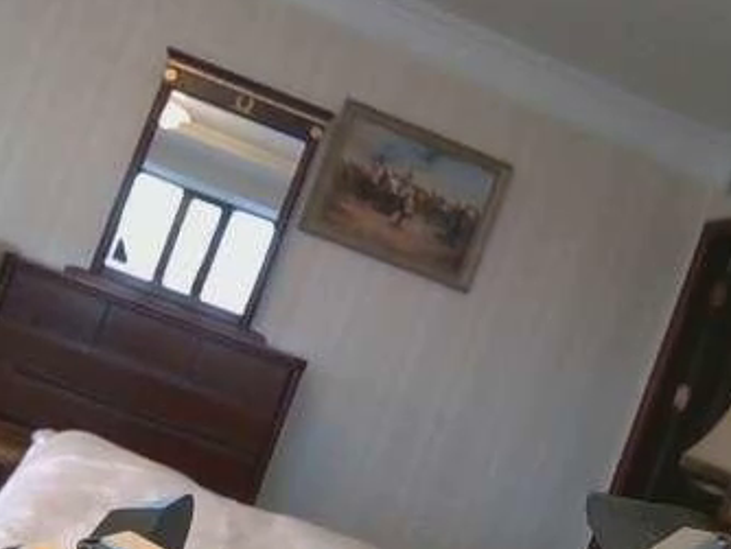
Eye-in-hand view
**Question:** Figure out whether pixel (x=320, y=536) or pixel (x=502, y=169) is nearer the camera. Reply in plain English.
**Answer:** Of pixel (x=502, y=169) and pixel (x=320, y=536), the camera is closer to pixel (x=320, y=536).

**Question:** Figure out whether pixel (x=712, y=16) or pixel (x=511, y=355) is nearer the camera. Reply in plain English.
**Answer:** Of pixel (x=511, y=355) and pixel (x=712, y=16), the camera is closer to pixel (x=712, y=16).

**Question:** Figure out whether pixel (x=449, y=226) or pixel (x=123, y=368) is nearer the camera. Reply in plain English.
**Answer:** Of pixel (x=123, y=368) and pixel (x=449, y=226), the camera is closer to pixel (x=123, y=368).

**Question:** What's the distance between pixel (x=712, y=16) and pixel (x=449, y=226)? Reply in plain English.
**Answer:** The distance from pixel (x=712, y=16) to pixel (x=449, y=226) is 4.4 ft.

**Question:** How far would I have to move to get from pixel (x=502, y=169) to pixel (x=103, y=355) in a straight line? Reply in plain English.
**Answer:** A straight line from pixel (x=502, y=169) to pixel (x=103, y=355) would be 6.2 ft long.

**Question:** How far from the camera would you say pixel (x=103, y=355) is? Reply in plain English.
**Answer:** Relative to the camera, pixel (x=103, y=355) sits at a depth of 10.2 ft.

